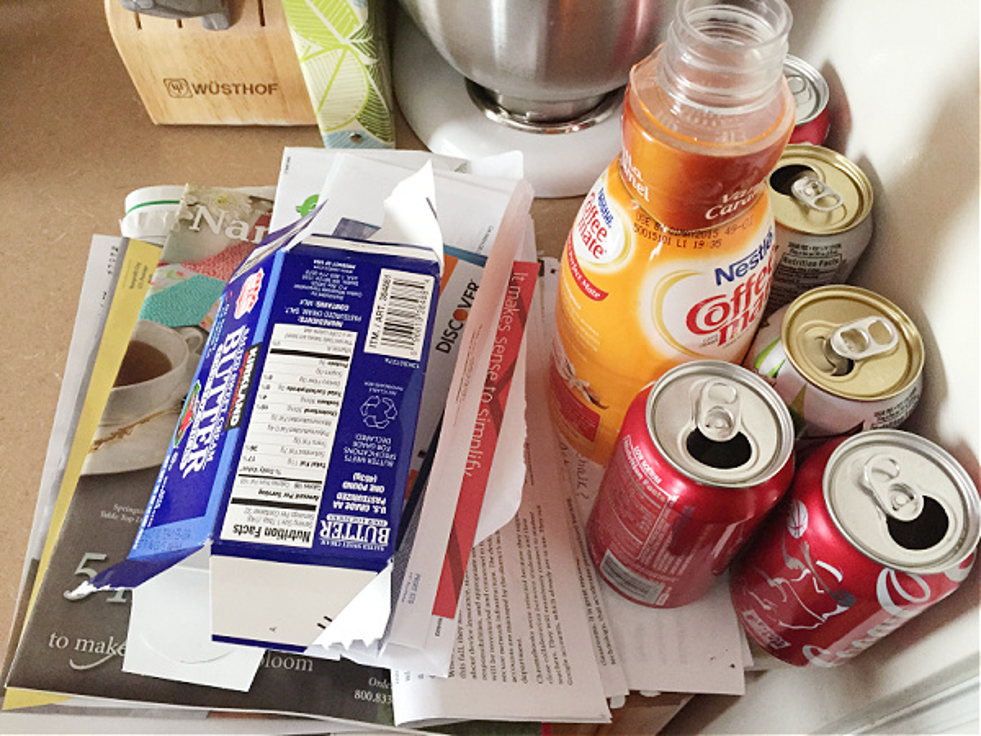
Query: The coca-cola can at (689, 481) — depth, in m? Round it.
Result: That's 0.49m.
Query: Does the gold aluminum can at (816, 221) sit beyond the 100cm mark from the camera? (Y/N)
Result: N
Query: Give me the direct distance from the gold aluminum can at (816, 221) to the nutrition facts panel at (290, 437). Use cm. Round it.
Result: ~26cm
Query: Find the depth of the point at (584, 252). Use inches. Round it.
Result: Estimated at 21in.
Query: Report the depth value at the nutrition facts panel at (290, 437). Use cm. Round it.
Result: About 50cm.
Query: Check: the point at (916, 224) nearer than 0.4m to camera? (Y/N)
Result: N
